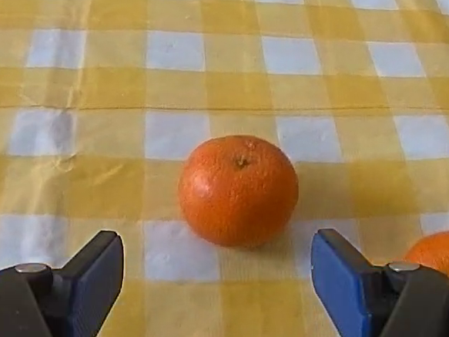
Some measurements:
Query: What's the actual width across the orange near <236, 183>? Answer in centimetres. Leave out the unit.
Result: 4.7
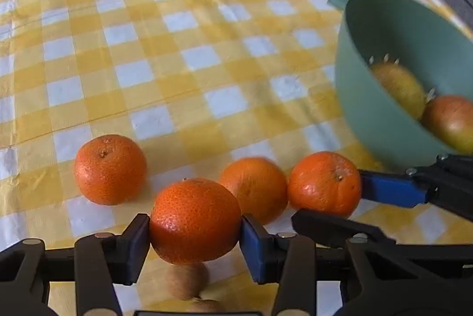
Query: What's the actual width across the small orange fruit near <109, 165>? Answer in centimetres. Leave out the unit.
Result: 4.6
